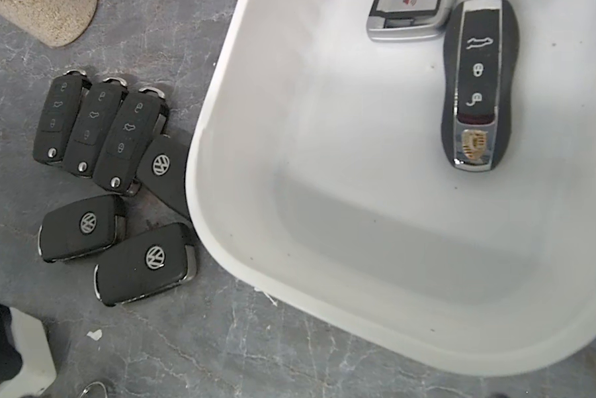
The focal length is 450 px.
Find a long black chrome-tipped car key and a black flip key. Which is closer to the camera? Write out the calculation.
Long black chrome-tipped car key: at (482, 35), depth ≈ 20.4 cm
Black flip key: at (147, 264), depth ≈ 25.2 cm
Depths: 20.4 < 25.2
Closer: long black chrome-tipped car key
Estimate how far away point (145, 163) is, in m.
0.274
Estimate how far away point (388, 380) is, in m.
0.202
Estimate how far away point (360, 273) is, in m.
0.218
